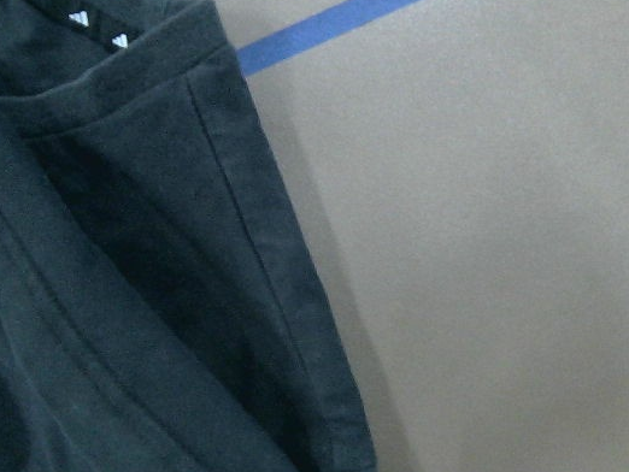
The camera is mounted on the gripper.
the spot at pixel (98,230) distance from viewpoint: 6.8in
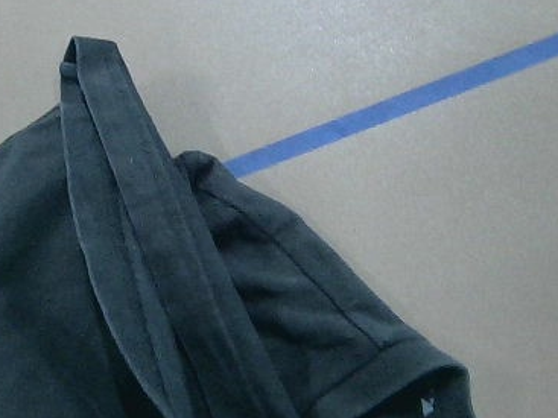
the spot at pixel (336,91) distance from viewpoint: 12.8in
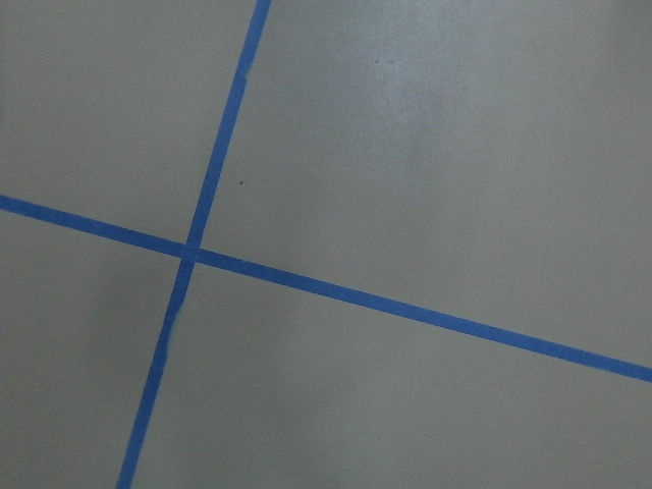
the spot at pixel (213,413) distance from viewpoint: 12.9in
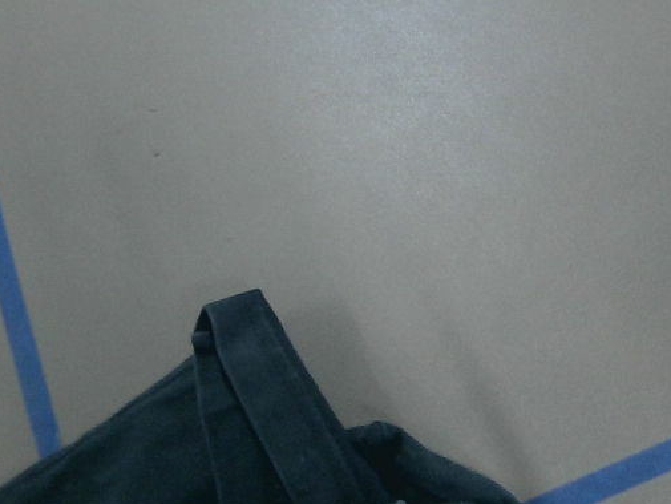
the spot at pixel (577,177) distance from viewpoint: 9.8in
